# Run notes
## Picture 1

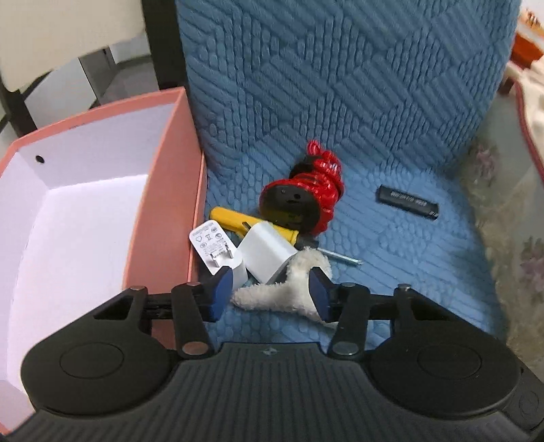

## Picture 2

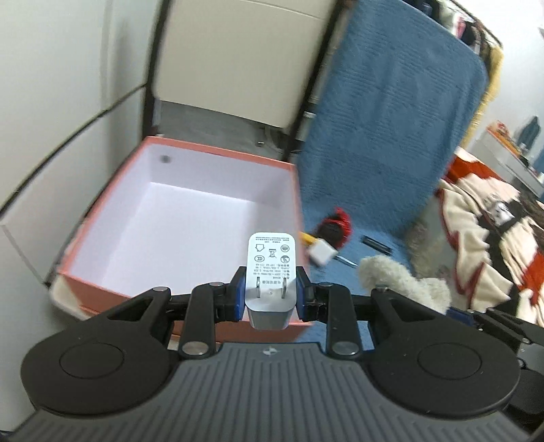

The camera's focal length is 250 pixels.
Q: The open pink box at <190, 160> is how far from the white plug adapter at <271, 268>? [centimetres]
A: Approximately 42.1 centimeters
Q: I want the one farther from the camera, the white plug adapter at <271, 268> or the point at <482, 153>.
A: The point at <482, 153>
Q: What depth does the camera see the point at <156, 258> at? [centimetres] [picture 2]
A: Approximately 40.6 centimeters
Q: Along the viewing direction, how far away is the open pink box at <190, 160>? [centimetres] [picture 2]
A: Approximately 49.9 centimeters
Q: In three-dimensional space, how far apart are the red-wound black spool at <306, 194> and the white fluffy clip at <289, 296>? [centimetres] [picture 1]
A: Approximately 8.6 centimeters
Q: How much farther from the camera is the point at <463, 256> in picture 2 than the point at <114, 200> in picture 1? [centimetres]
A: 15.2 centimeters
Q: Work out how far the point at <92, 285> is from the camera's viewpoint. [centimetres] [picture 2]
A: Approximately 22.7 centimeters
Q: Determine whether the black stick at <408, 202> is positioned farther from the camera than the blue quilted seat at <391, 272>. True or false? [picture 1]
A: True
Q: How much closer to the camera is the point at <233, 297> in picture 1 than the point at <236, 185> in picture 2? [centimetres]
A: 33.9 centimeters
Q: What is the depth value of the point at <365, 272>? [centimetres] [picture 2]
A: Approximately 17.9 centimeters
